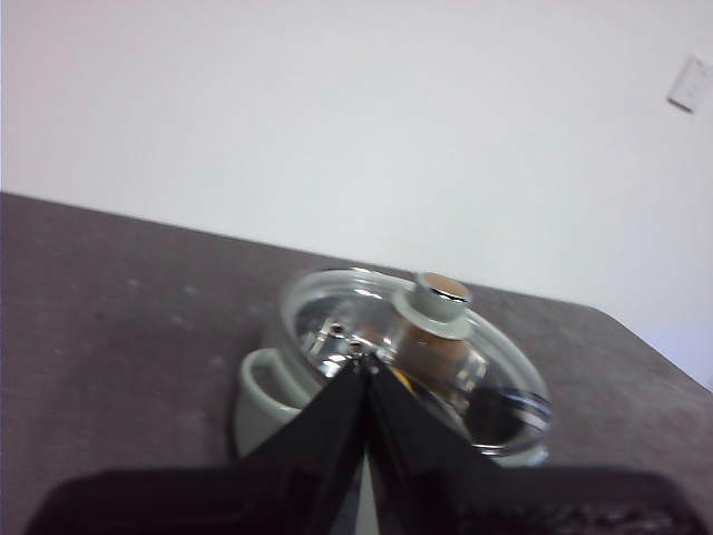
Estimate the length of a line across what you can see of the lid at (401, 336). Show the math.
Real span ≈ 24.4 cm
Opposite edges: (285, 287), (548, 400)
Apparent span = sqrt((548 - 285)^2 + (400 - 287)^2) = 286 px
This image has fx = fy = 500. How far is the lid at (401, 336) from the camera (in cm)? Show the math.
Distance = focal length * real span / apparent span = 500 * 24.4 / 286 = 42.7 cm
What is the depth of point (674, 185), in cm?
109.3
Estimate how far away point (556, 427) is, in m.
0.649
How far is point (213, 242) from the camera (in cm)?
78.5
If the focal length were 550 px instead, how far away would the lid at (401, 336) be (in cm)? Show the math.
Distance = focal length * real span / apparent span = 550 * 24.4 / 286 = 46.9 cm
